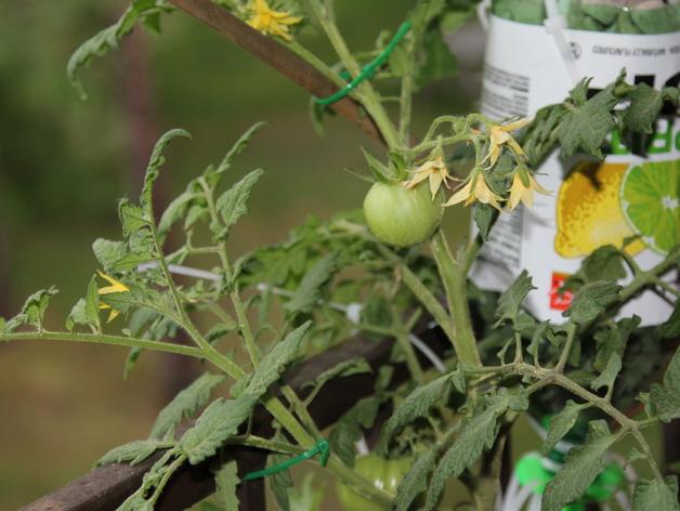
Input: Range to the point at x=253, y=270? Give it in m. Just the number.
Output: 0.852
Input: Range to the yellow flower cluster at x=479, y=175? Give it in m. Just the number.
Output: 0.663
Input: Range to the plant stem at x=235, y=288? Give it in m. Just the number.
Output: 0.708
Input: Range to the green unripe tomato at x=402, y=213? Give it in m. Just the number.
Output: 0.679
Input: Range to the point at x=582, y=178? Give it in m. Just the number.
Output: 0.807
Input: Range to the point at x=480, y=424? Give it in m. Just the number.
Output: 0.660
